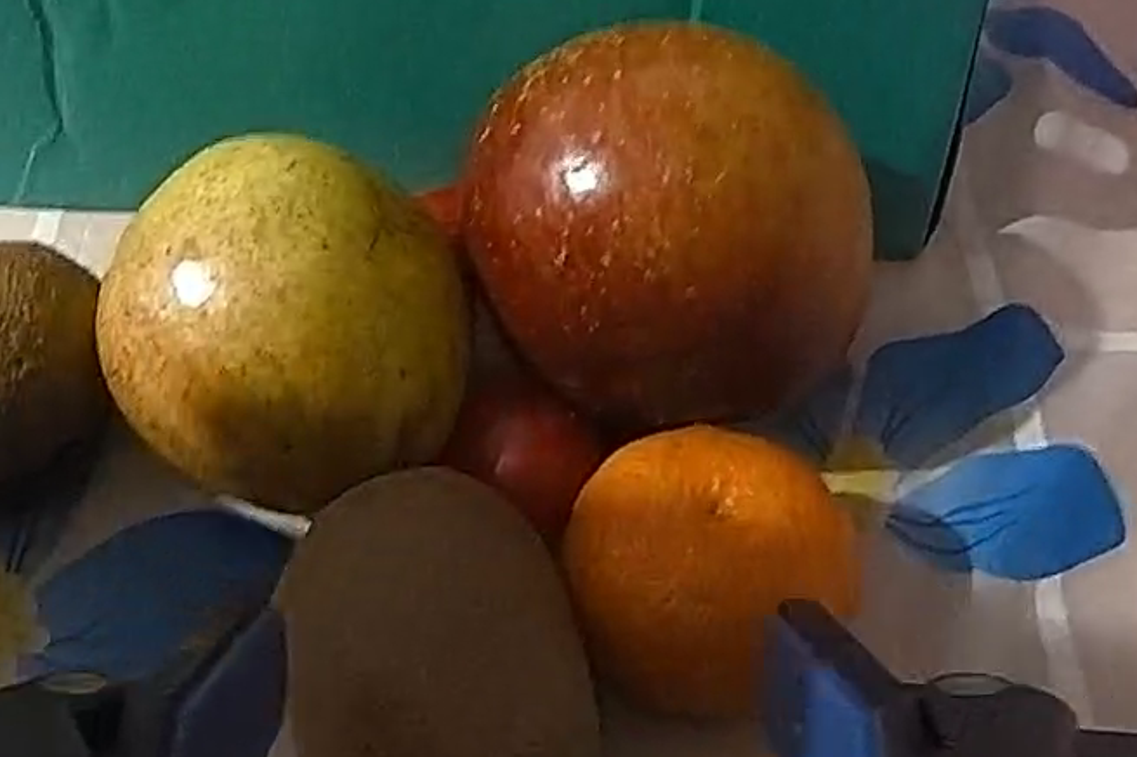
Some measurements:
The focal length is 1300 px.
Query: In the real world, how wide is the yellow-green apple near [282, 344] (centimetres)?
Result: about 6.2 cm
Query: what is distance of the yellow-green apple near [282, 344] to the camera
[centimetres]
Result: about 18.7 cm
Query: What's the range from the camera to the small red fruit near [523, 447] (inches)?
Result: about 8.1 in
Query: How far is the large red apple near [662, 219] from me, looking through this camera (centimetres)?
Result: about 18.5 cm
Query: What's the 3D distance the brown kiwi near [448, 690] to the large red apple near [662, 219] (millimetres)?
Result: about 72 mm
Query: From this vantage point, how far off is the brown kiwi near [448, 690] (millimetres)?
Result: about 162 mm
